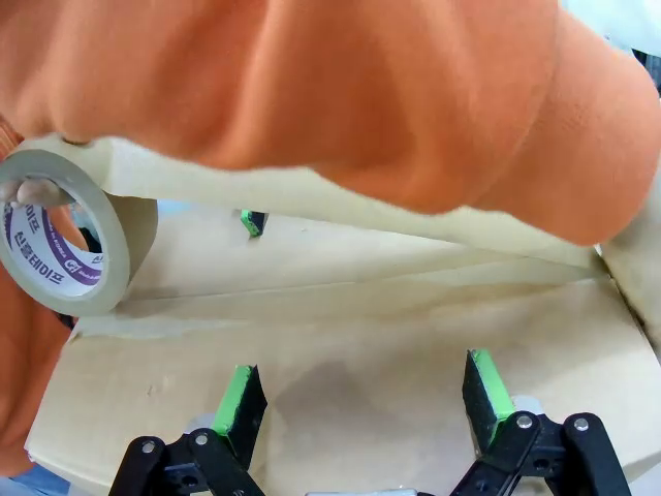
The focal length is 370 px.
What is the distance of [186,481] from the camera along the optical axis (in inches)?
3.20

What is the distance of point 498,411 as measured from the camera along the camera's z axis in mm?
92

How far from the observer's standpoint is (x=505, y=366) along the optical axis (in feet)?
0.475

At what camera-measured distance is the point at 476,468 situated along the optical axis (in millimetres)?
73

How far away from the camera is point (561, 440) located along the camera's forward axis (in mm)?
79

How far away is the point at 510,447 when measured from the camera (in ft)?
0.252

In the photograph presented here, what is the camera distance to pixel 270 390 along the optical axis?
161 millimetres
